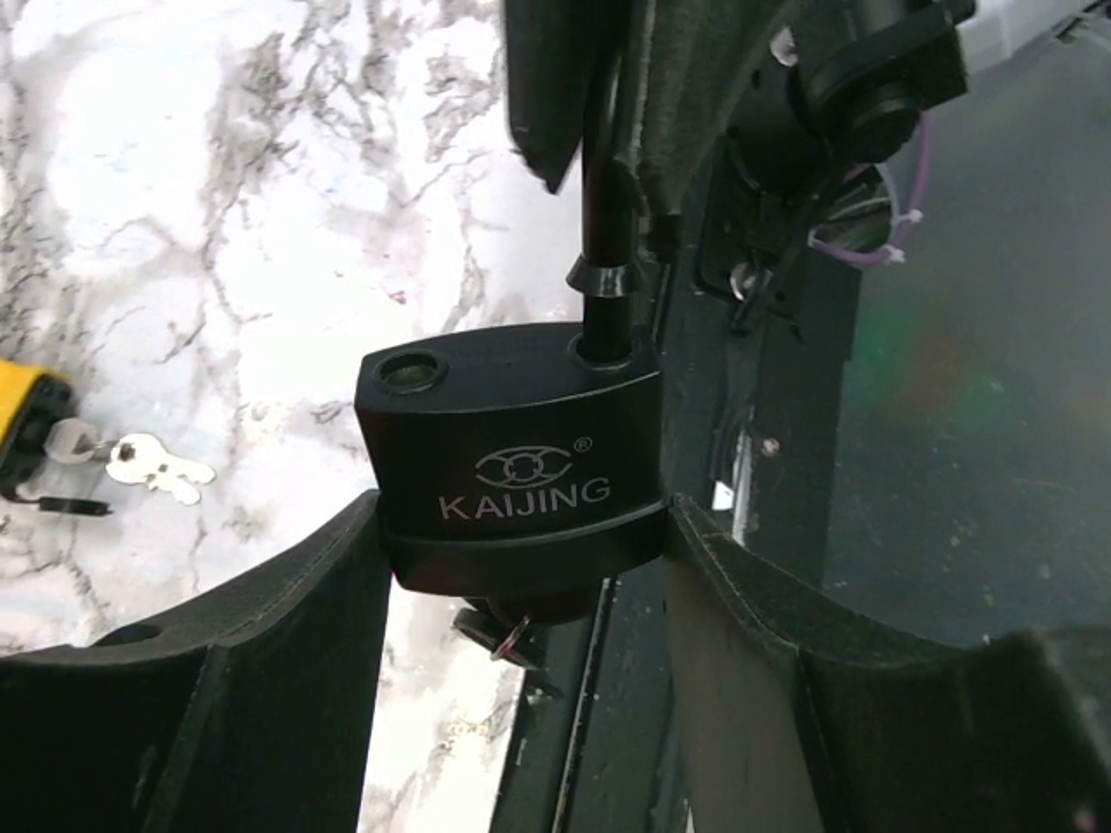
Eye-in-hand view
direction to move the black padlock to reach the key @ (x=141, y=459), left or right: left
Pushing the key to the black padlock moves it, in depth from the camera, closer
